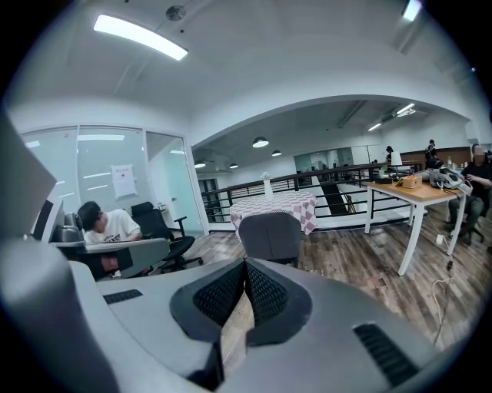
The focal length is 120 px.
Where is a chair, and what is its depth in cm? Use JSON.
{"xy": [269, 235], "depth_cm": 70.4}
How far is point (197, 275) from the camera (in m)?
0.07
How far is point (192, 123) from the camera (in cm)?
233.0
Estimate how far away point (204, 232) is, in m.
2.58
